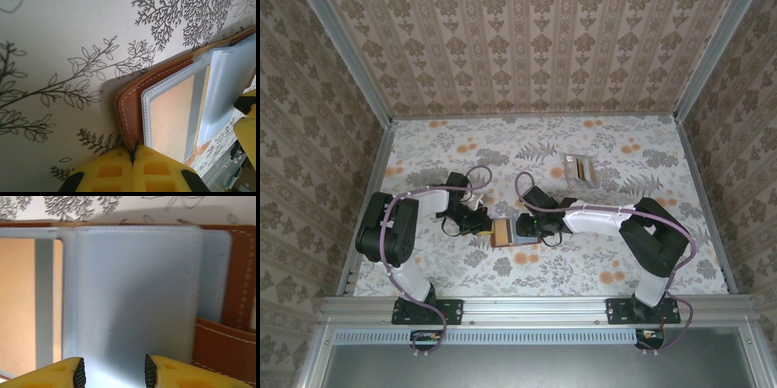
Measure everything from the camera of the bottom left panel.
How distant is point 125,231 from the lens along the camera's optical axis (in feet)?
0.299

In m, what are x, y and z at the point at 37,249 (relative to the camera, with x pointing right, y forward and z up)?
(-0.049, 0.112, 0.023)

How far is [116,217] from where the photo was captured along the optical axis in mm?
104

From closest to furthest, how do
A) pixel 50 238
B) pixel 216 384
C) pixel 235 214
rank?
pixel 216 384 → pixel 235 214 → pixel 50 238

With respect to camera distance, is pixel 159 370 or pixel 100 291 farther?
pixel 100 291

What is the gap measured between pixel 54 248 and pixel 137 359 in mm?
68

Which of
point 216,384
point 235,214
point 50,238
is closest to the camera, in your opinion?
point 216,384

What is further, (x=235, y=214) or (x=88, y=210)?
(x=88, y=210)

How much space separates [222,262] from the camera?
9.0 centimetres

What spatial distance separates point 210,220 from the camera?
0.091 meters

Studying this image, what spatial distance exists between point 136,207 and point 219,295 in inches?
2.13

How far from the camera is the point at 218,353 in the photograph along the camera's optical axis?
91 millimetres

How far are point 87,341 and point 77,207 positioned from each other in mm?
70

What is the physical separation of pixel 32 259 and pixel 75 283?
0.097 ft

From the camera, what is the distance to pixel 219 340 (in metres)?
0.090

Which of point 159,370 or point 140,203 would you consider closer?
point 159,370

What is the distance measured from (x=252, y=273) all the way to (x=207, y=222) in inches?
1.08

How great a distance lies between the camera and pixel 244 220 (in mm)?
87

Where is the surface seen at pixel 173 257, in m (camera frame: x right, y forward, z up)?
(0.018, 0.086, 0.014)

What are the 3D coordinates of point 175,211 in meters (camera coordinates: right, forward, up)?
(0.021, 0.095, 0.036)

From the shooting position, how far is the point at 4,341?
0.443ft

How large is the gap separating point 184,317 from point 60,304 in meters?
0.064

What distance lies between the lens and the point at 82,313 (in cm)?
10.9
